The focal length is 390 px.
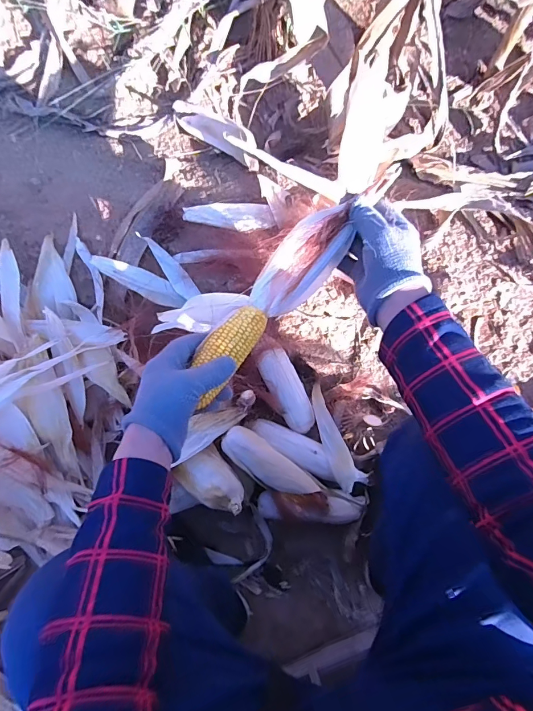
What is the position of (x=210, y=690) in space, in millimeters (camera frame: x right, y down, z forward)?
(-47, 283, 331)

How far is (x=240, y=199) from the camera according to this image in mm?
704

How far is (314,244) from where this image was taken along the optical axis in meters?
0.393

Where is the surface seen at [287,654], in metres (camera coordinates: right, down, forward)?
(0.035, 0.493, 0.646)

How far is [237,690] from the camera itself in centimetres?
33.8

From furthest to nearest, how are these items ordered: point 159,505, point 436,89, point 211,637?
point 436,89 > point 211,637 > point 159,505

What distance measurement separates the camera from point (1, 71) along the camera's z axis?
800 mm

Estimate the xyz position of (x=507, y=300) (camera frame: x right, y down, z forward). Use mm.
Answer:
(424, -97, 690)

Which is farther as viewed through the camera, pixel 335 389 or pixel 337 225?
pixel 335 389

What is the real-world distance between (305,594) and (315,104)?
3.037ft

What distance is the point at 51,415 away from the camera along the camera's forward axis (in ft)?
2.010

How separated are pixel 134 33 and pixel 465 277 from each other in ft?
2.652

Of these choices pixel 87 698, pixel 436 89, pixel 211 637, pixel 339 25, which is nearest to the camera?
pixel 87 698

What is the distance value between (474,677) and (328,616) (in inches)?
15.55

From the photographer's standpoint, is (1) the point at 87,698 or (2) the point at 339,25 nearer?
(1) the point at 87,698

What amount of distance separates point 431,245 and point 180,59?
59.5 centimetres

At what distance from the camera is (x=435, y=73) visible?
2.303 ft

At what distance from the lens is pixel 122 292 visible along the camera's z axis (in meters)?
0.674

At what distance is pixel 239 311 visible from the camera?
16.48 inches

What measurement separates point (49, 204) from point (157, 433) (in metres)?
0.591

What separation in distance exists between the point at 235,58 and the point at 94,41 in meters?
0.297

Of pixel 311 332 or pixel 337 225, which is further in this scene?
pixel 311 332

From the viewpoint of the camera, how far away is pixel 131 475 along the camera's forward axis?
30.9 cm
